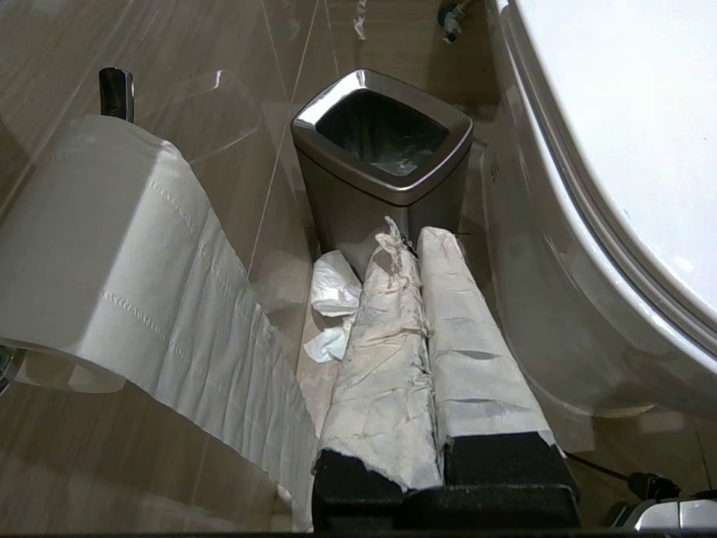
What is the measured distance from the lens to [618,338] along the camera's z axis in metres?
0.43

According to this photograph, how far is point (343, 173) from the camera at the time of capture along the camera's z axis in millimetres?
636

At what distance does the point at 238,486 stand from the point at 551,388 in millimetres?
483

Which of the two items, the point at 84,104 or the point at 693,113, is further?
the point at 693,113

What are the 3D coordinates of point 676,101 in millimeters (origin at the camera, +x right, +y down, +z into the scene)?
(274, -144, 412)

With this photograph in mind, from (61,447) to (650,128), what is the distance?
48.2 cm

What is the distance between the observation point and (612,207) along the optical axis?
36.5 cm

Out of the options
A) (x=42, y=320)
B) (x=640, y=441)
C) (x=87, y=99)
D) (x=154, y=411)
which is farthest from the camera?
(x=640, y=441)

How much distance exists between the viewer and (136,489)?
0.35 meters

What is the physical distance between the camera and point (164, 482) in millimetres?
391

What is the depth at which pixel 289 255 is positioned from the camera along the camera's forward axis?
751 millimetres

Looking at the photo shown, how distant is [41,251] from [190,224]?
69mm

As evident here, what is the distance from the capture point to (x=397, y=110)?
71.2 centimetres

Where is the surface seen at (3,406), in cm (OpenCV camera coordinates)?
(-17.4, 6.8, 23.9)

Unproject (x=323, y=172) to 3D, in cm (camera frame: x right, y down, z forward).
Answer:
(-4.7, -13.1, 66.8)

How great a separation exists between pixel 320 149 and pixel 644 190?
400 mm

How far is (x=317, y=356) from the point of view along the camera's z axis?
2.659 ft

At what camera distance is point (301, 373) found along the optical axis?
79.4 centimetres

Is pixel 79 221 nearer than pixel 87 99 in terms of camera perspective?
Yes

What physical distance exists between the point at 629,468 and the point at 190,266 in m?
0.71

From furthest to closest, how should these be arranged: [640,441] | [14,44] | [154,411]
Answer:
[640,441] → [154,411] → [14,44]

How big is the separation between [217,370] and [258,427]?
3.45 inches

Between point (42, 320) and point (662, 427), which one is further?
point (662, 427)
